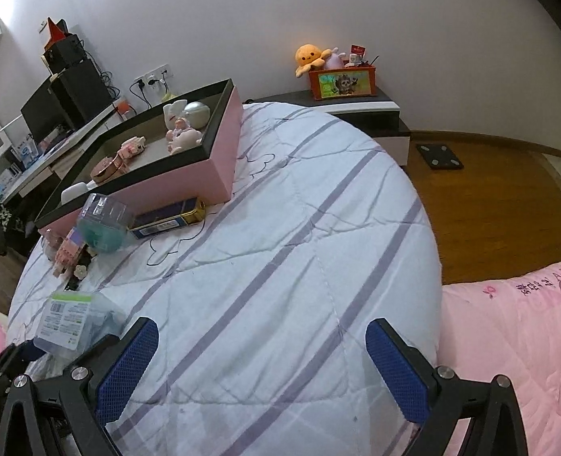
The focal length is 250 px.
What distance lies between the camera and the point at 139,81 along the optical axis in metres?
1.109

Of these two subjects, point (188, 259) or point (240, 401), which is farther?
point (188, 259)

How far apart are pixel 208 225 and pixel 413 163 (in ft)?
4.562

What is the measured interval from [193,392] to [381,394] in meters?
0.100

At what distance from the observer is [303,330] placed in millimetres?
124

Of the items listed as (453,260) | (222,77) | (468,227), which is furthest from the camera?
(222,77)

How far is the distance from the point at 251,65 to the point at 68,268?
131.7 centimetres

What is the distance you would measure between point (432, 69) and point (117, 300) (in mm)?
1698

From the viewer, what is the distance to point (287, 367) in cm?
11.2

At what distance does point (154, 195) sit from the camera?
0.203 metres

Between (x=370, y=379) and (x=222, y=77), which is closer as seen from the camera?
(x=370, y=379)

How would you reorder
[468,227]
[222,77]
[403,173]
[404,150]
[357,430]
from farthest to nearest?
[222,77] → [404,150] → [468,227] → [403,173] → [357,430]

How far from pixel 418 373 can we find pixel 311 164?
0.191 m

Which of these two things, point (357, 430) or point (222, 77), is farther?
point (222, 77)

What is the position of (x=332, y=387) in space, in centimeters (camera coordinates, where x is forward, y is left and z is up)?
(10.0, -2.7, -7.6)

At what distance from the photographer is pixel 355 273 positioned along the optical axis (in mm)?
140

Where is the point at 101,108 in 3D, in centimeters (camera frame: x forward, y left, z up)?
(102.6, 99.0, 72.0)

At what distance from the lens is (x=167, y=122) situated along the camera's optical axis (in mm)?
324

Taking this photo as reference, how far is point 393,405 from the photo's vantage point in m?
0.087

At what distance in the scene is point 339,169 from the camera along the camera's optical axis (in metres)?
0.208

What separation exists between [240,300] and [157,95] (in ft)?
4.947

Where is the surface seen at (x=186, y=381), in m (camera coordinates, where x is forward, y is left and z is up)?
(0.114, 0.052, -0.087)

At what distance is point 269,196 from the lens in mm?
204
